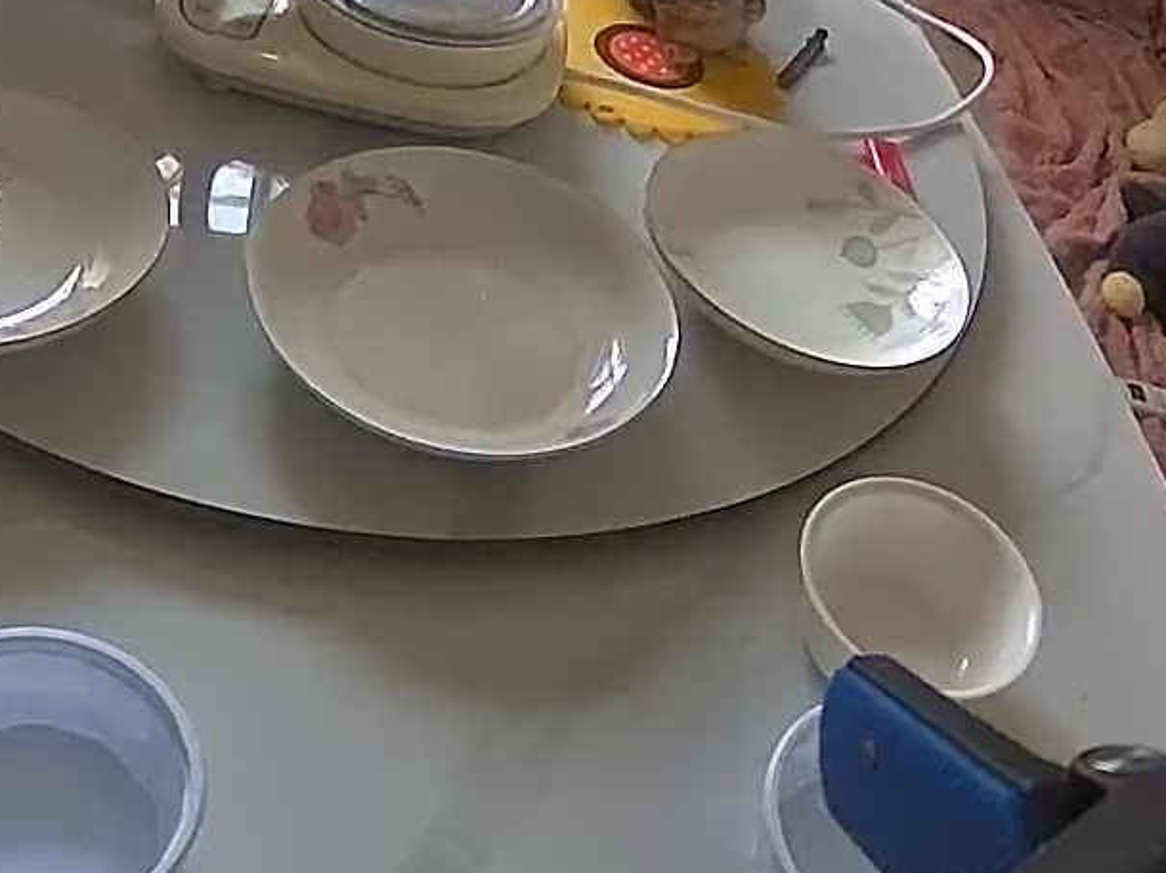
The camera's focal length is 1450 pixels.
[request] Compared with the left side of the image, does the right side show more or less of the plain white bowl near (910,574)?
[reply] More
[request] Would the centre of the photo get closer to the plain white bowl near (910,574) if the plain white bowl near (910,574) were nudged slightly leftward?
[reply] Yes
